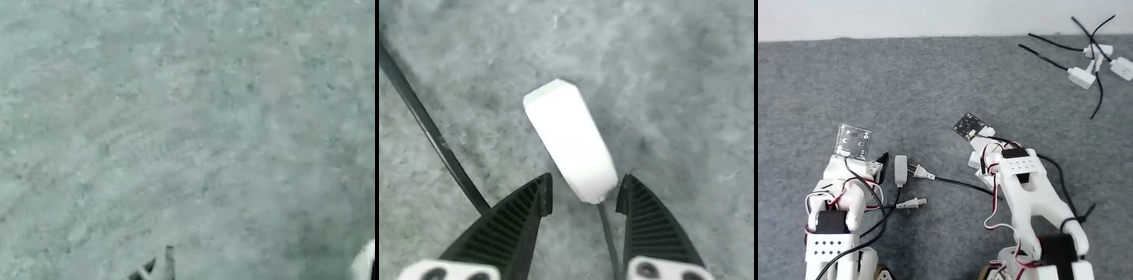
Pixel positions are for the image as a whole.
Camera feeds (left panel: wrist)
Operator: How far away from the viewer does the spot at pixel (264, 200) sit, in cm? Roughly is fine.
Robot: Around 23 centimetres.
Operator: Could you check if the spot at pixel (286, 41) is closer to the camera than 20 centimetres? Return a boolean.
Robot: False
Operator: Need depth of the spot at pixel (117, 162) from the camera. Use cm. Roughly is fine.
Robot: Around 26 centimetres.
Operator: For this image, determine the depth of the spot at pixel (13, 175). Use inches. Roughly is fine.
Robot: Around 11 inches.
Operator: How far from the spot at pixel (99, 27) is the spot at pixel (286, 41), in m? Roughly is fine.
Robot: Around 0.10 metres.
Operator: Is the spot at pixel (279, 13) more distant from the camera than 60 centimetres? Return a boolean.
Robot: False
